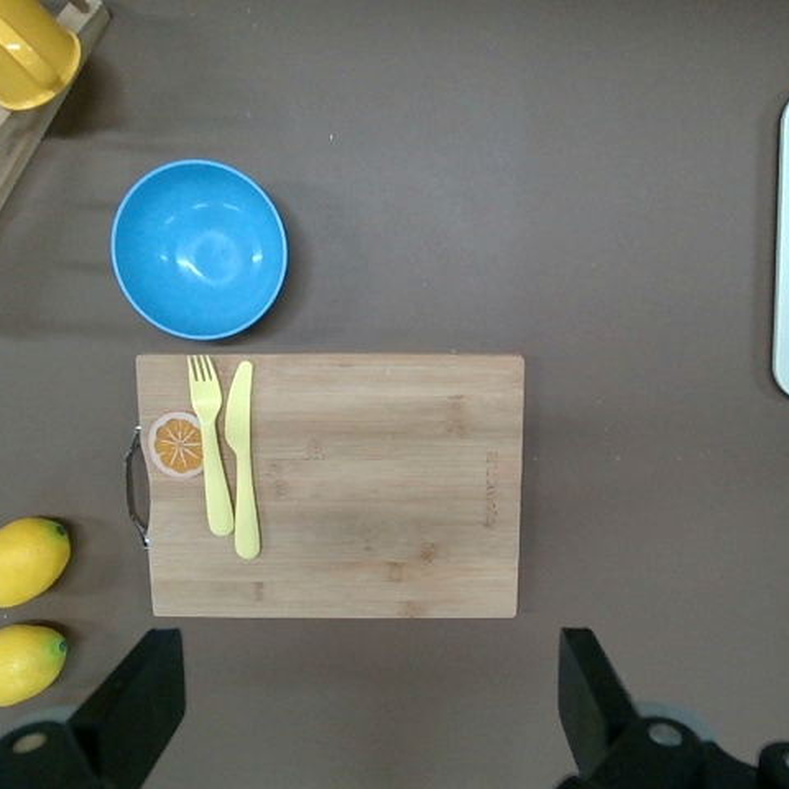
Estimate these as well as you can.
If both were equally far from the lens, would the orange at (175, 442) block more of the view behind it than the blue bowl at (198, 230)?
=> No
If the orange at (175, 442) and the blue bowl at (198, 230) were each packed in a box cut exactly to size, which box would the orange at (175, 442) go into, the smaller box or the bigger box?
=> The smaller box
